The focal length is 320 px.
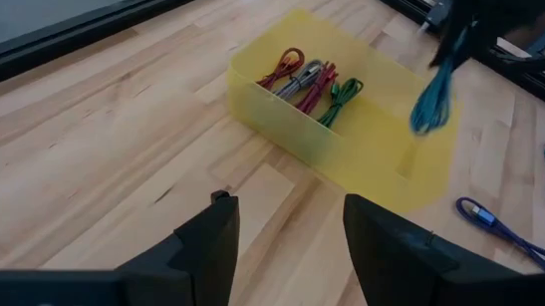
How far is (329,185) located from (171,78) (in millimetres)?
229

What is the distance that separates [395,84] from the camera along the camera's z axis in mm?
437

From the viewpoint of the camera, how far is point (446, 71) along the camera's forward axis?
31.2 centimetres

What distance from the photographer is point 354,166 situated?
342 millimetres

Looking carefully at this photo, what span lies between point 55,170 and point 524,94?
804mm

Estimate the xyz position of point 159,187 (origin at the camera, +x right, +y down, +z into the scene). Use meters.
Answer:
(-0.108, 0.033, 0.306)

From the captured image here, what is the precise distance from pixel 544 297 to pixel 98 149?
33.9 cm

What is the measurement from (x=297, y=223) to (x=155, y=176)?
148 millimetres

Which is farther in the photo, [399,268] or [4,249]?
[4,249]

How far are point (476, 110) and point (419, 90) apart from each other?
0.695ft

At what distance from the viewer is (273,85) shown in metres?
0.434

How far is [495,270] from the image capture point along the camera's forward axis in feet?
0.199

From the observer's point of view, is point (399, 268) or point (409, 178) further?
point (409, 178)

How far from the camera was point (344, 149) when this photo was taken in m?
0.330

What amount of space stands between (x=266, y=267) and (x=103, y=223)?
148 millimetres

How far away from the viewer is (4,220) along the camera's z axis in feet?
0.825

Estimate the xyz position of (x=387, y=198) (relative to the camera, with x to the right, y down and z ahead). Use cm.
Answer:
(12.4, 5.0, 35.0)

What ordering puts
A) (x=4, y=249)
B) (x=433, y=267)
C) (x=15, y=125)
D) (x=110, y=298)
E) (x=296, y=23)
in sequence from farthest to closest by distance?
1. (x=296, y=23)
2. (x=15, y=125)
3. (x=4, y=249)
4. (x=433, y=267)
5. (x=110, y=298)

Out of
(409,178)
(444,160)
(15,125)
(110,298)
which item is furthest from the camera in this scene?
(409,178)

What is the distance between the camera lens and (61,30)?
1.187ft

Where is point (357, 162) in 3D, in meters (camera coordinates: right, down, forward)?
(0.088, 0.010, 0.335)

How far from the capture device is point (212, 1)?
0.516 metres

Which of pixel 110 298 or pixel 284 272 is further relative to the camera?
pixel 284 272
